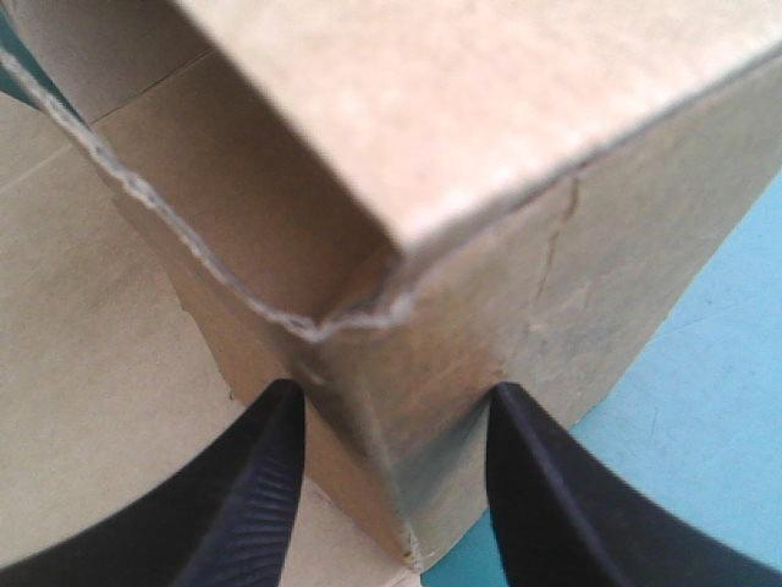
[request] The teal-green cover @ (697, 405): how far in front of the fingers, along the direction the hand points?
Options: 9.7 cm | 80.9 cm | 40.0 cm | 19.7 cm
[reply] 9.7 cm
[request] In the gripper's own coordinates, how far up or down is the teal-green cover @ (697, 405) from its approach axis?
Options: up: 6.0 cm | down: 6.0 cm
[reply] down: 6.0 cm
